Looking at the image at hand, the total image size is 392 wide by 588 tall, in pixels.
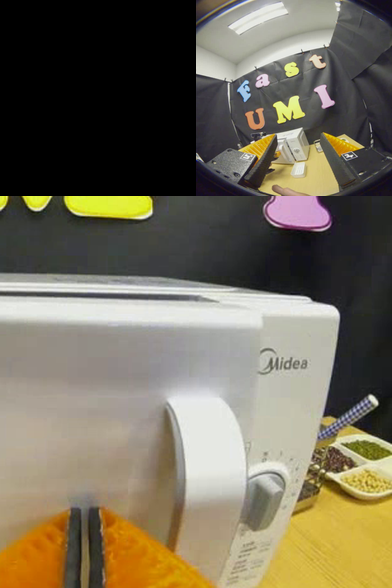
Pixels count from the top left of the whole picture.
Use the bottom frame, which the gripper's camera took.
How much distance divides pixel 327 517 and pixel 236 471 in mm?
298

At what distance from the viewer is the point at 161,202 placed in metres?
0.560

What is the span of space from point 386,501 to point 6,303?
1.464 feet

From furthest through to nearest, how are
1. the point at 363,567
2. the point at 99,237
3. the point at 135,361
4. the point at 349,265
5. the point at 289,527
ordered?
the point at 349,265
the point at 99,237
the point at 289,527
the point at 363,567
the point at 135,361

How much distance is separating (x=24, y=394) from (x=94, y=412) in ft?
0.084

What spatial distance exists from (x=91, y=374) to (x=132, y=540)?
0.218ft

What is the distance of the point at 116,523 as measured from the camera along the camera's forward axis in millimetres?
138

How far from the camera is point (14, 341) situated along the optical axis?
0.398 feet

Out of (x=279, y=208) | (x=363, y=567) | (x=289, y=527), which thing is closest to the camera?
(x=363, y=567)

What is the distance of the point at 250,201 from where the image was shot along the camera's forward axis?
2.010ft

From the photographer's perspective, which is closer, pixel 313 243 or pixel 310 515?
pixel 310 515

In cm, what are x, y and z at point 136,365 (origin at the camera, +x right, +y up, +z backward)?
(-2.1, 1.0, -14.0)

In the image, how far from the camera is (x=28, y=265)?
19.81 inches

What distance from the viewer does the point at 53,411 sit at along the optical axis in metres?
0.135

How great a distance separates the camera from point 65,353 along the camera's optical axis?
129 mm

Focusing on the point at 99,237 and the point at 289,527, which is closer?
the point at 289,527

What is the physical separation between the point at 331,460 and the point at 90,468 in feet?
1.306

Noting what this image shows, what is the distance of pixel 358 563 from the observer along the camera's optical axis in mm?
312

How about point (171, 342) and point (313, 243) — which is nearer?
point (171, 342)

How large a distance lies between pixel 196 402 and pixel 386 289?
80.7 centimetres

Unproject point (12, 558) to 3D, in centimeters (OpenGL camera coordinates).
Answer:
(-5.1, -6.0, -10.6)

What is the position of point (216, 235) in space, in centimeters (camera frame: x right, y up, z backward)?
(4.2, 27.8, -60.5)

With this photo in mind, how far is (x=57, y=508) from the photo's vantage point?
14.9 centimetres
